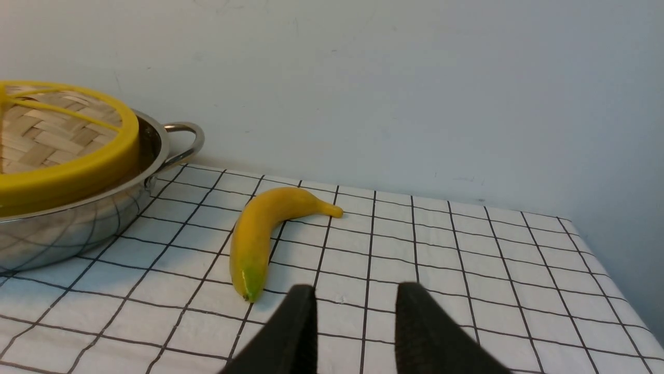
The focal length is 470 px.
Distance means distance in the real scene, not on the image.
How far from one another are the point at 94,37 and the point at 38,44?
0.229ft

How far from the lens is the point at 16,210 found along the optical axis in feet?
1.141

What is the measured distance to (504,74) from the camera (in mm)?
514

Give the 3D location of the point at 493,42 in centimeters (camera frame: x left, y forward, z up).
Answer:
(-16.0, 50.0, 16.2)

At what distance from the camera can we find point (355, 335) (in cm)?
37.1

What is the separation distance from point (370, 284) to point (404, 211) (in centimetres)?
14.5

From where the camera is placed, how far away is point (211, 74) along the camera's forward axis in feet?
1.778

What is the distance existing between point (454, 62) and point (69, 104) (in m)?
0.387

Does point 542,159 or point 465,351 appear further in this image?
point 542,159

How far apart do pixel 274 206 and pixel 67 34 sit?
31.5 cm

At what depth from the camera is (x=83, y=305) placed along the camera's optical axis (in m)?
0.361

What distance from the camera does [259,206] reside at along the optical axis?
453mm

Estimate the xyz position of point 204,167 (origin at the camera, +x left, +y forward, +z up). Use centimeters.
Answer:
(17.0, 58.2, 3.5)

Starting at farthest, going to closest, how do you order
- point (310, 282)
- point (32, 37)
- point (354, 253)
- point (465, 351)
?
1. point (32, 37)
2. point (354, 253)
3. point (310, 282)
4. point (465, 351)

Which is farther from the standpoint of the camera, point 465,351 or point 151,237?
point 151,237

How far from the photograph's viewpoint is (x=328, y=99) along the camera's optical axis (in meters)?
0.545

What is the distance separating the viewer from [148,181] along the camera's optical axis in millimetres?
420

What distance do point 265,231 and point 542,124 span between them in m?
0.335

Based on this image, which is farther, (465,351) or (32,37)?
(32,37)

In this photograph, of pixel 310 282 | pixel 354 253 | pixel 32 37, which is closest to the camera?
pixel 310 282

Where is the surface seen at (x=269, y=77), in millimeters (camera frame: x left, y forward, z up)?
(83, 539, 135)

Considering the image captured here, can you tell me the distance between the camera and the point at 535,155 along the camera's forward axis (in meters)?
0.555

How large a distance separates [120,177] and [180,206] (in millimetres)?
96
